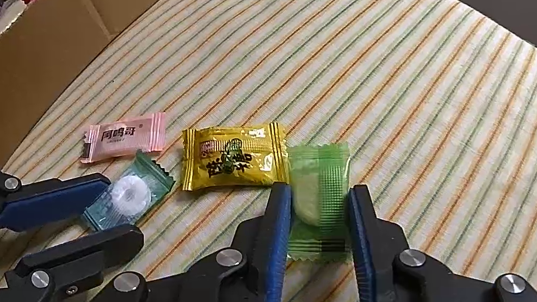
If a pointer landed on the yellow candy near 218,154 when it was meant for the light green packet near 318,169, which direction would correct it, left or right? right
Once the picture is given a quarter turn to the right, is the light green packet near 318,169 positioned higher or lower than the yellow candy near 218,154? lower
